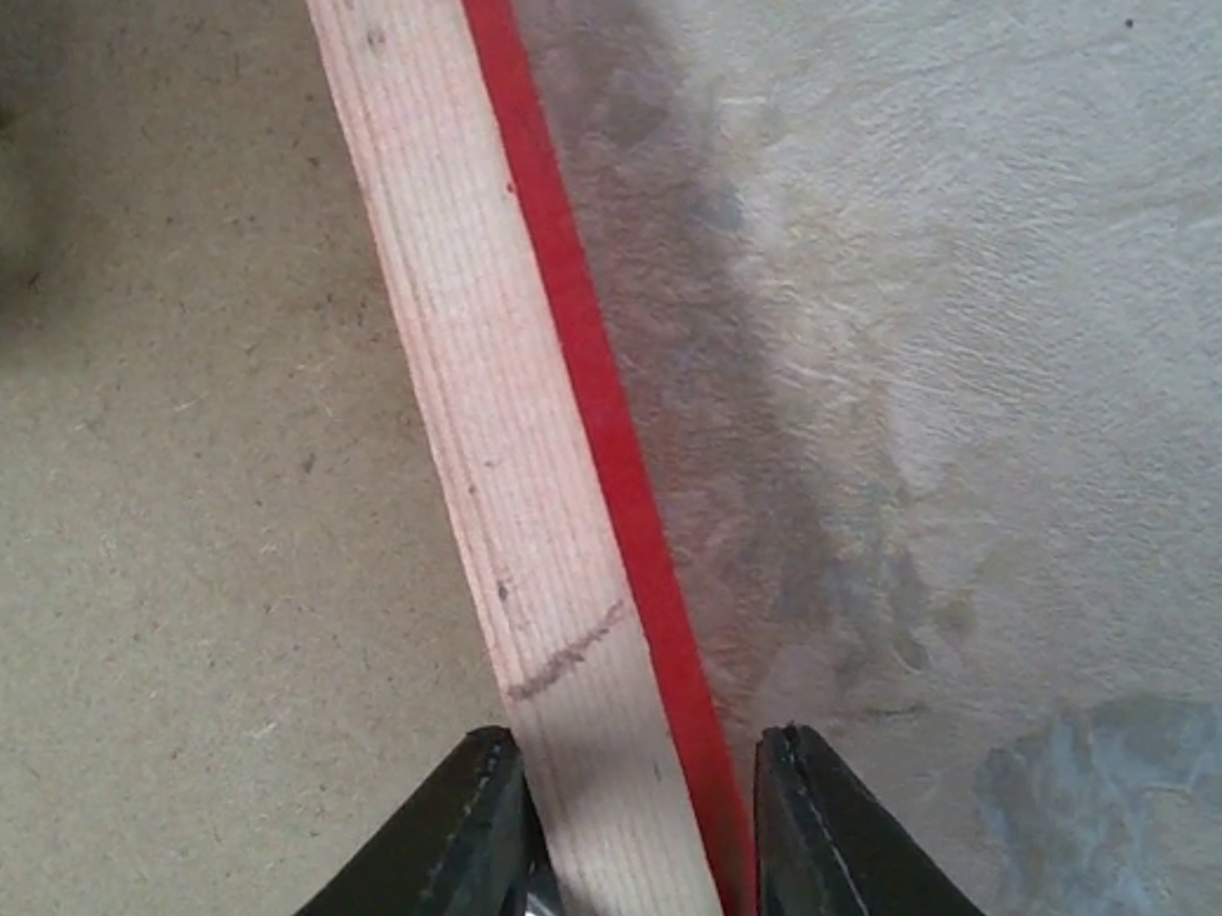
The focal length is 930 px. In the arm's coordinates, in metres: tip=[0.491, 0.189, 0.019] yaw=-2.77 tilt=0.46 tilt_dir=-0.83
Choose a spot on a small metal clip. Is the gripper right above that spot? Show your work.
Small metal clip: at (540, 914)
Spot straight below the gripper: (647, 779)
Offset right in the picture ≈ -0.010 m
Offset up in the picture ≈ -0.013 m
Picture right, in the arm's axes = (cos(yaw), sin(yaw)) = (cos(-2.77), sin(-2.77)) = (-0.932, -0.363)
Picture up, in the arm's axes = (-sin(yaw), cos(yaw)) = (0.363, -0.932)
Move = offset right × picture right + offset up × picture up = -0.010 × (-0.932, -0.363) + (-0.013) × (0.363, -0.932) = (0.005, 0.016) m
Target = tip + move = (0.491, 0.189) + (0.005, 0.016) = (0.496, 0.205) m
Length of the move = √(0.005² + 0.016²) = 0.017 m
Lined up (within 0.02 m)? 0.017 < 0.02, so yes
